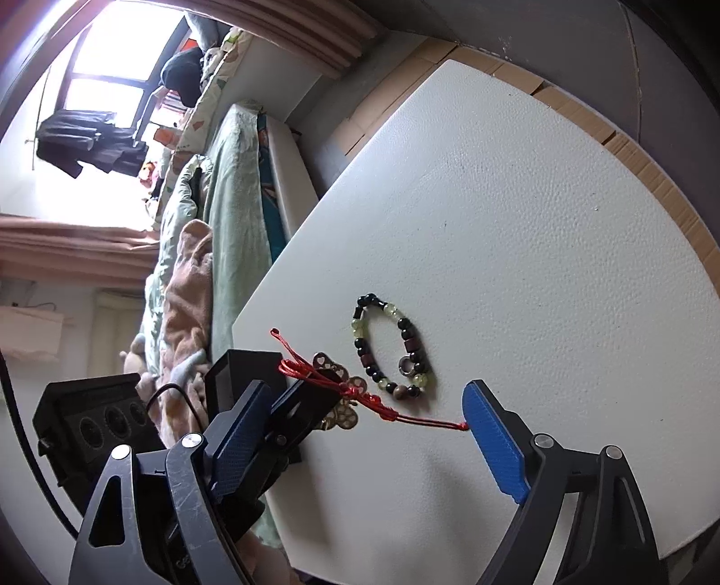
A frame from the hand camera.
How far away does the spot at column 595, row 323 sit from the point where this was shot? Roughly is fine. Approx. 9 cm.
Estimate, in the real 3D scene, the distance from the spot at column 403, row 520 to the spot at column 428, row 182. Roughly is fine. Approx. 23 cm.
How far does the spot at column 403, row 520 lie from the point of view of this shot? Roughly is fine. Approx. 15 cm.
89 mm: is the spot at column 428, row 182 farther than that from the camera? Yes.
